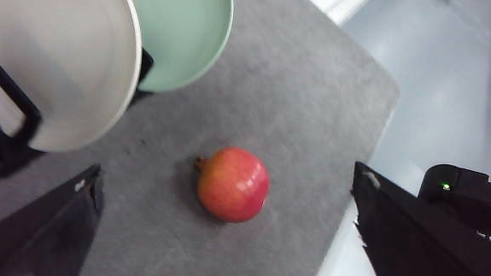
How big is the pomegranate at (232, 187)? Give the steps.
Physical span ≈ 8.0 cm
Edges: (230, 147), (235, 221)
Span in the image = √((235 - 230)² + (221 - 147)²) = 74 px
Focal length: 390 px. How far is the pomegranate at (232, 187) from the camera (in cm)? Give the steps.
Depth = focal length × physical span / span in the image = 390 × 8.0 / 74 = 42.2 cm
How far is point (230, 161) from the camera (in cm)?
43.0
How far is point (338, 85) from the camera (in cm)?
76.8
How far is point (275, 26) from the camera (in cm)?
79.1
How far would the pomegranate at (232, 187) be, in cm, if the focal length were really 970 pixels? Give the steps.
Depth = focal length × physical span / span in the image = 970 × 8.0 / 74 = 104.9 cm
